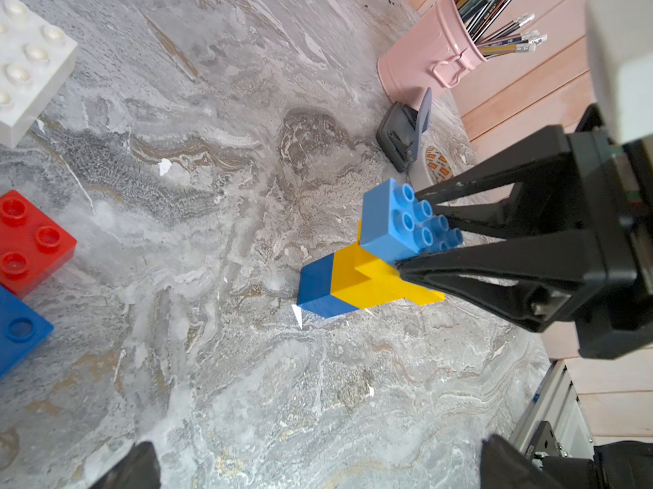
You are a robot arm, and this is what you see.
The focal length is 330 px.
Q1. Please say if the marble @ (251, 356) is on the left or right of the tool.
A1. Hmm, left.

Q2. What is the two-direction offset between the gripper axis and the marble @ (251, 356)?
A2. Move the gripper 44 millimeters to the left and 57 millimeters down.

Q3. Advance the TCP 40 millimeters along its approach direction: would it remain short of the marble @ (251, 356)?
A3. yes

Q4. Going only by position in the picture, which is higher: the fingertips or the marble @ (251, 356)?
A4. The marble @ (251, 356) is higher in the picture.

